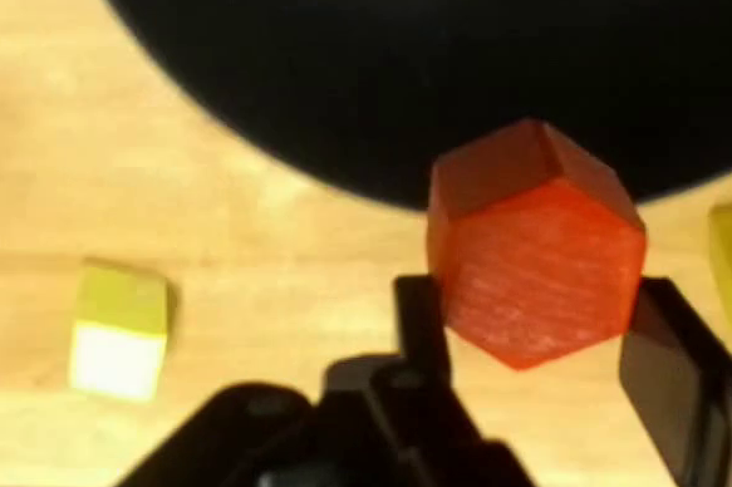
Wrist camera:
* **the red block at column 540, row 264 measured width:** 3.7 cm.
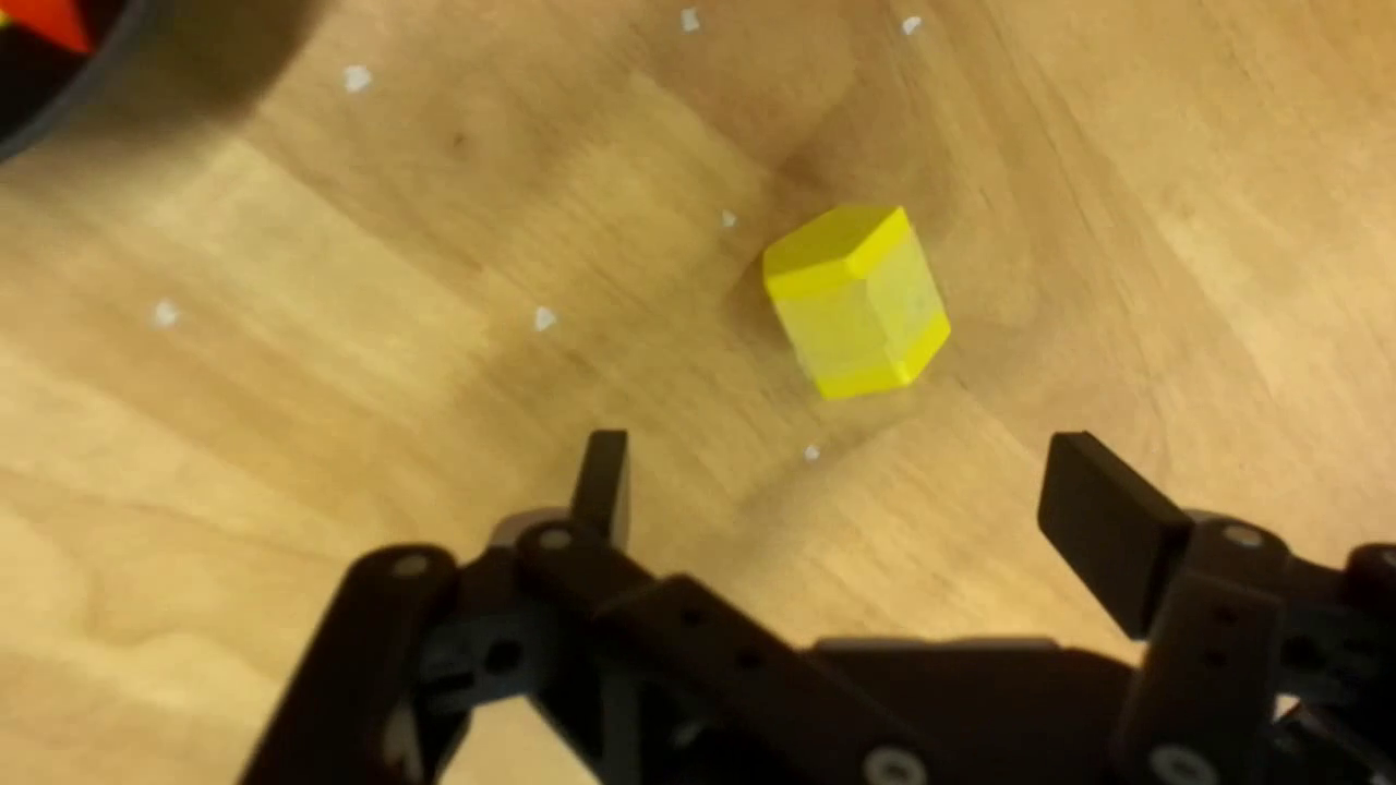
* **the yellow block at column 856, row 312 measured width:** 4.0 cm.
